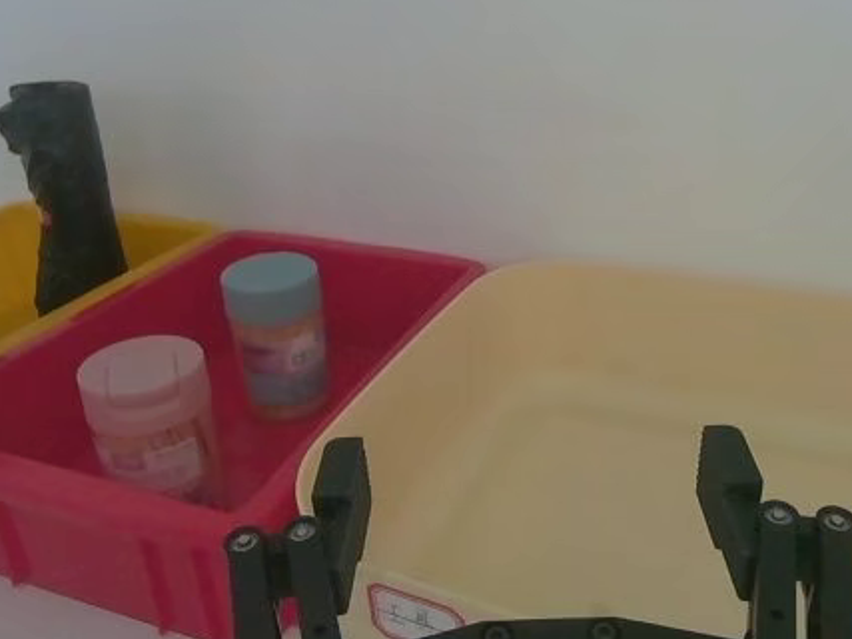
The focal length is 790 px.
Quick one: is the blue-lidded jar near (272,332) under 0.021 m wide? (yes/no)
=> no
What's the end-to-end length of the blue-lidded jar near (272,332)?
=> approx. 0.087 m
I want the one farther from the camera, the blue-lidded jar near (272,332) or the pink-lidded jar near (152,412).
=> the blue-lidded jar
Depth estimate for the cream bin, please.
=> approx. 0.400 m
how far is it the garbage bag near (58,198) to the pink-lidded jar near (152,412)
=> approx. 0.209 m
